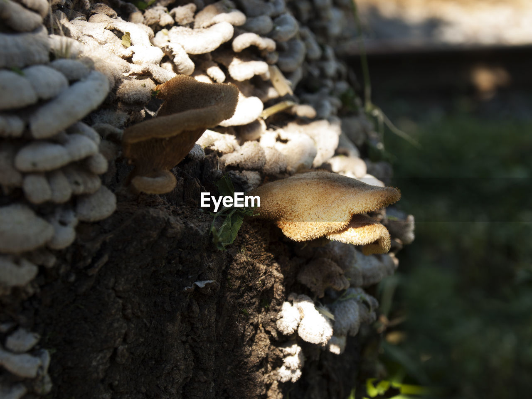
> Tell me how far into the scene the small white mushroom at (70,106) sits, measured from the camera. Give it in metres. No need to be exact. Return JSON.
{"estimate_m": 0.21}
> Please, the length of the small white mushroom at (70,106) (metres)? No need to be exact. Return JSON.
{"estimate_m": 0.03}
> What's the biggest dimension of the white fungus cluster at (304,320) (metres)? No need to be exact. Return JSON.
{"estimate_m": 0.03}
> In the real world, how long is the brown mushroom cap at (326,207) (metres)? No need to be exact. Return JSON.
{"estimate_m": 0.06}
> What's the camera's distance to the brown mushroom cap at (326,207) (metres)? No need to be exact. Return JSON.
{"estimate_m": 0.26}
